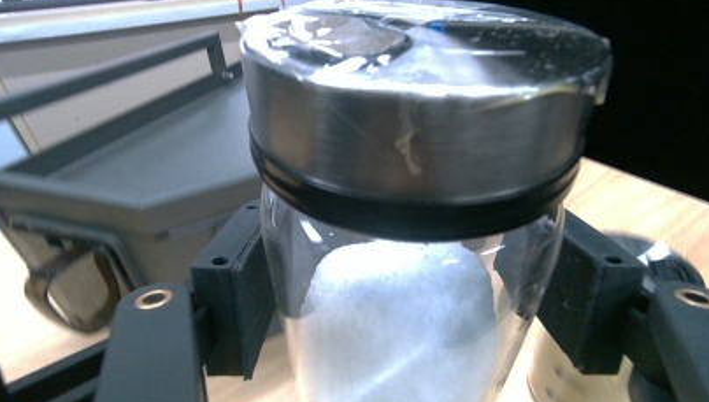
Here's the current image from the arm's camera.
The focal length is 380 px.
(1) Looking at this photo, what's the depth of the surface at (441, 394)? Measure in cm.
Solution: 7.1 centimeters
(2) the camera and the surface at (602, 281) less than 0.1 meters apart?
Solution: yes
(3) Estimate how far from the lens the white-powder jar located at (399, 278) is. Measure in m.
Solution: 0.061 meters
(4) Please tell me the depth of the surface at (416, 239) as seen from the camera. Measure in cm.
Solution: 5.6 centimeters
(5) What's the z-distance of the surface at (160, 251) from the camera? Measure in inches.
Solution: 7.9 inches
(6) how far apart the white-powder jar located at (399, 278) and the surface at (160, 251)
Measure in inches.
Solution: 7.0 inches
